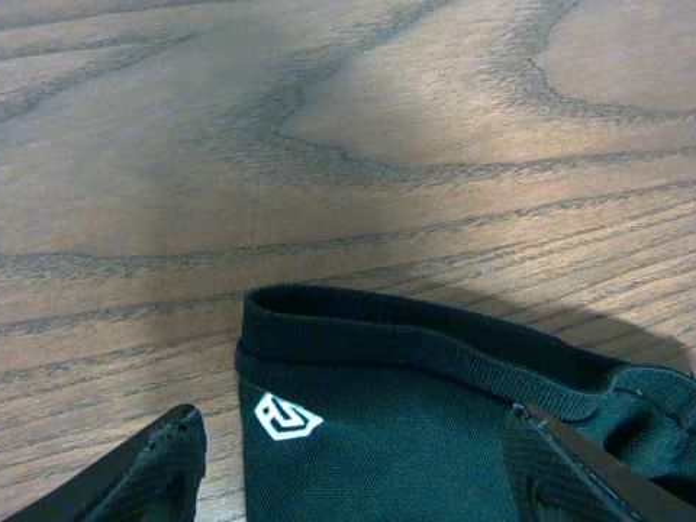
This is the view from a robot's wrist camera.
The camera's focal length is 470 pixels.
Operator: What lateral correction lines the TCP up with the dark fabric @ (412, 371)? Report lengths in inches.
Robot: right 0.7
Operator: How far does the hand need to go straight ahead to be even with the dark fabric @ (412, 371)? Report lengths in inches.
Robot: 1.5
